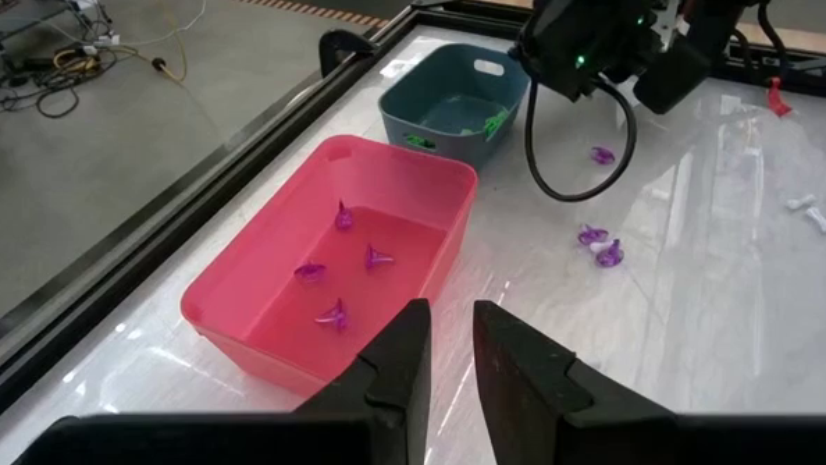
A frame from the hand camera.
Query: how far ahead of the gripper tips is the pink bin at [250, 306] along its axis
Give it in centimetres.
Result: 17.7 centimetres
Query: Could you tell me how far to the left or right the pink bin at [250, 306] is from the fingers, in centimetres?
Result: left: 12.1 centimetres
Query: As the gripper's camera sees it, which way, up or down, to aim at the teal bin at [449, 106]?
Result: up
Query: how far ahead of the gripper tips is the teal bin at [449, 106] along its axis
Give it in centimetres.
Result: 41.0 centimetres
